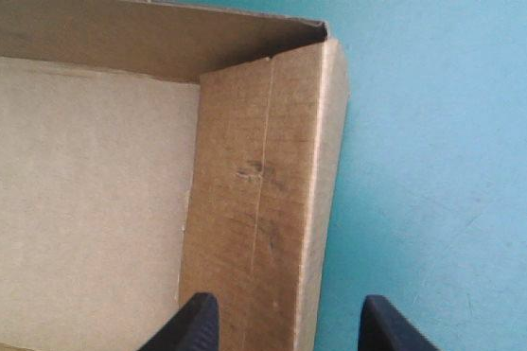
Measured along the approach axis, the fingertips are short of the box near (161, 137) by 17.0 cm.
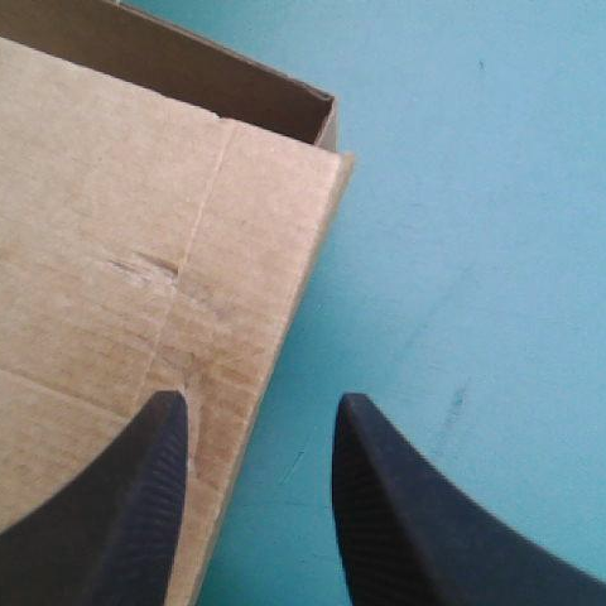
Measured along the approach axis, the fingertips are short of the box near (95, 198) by 4.7 cm.
